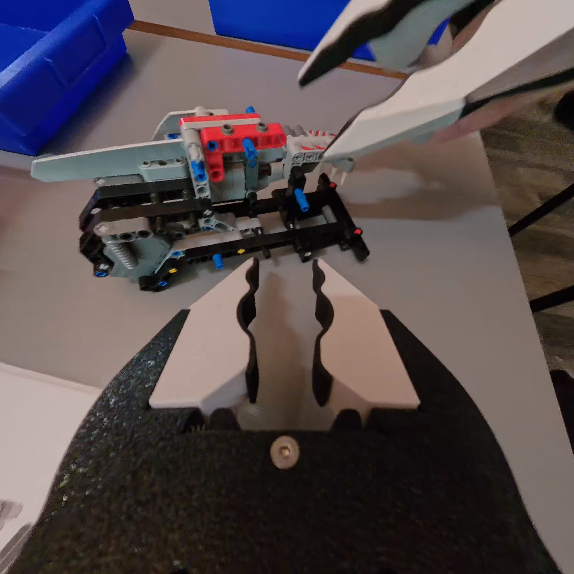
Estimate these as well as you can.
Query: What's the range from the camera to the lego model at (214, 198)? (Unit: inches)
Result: I'd estimate 5.5 inches.
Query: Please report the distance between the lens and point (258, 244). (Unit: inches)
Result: It's about 6.4 inches away.
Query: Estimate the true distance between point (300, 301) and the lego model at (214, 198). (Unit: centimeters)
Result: It's about 8.9 centimeters.
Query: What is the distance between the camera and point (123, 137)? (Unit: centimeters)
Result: Its depth is about 22.9 centimeters.
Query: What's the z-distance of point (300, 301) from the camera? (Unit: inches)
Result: Point (300, 301) sits about 7.0 inches away.
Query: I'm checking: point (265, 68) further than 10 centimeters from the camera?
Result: Yes.
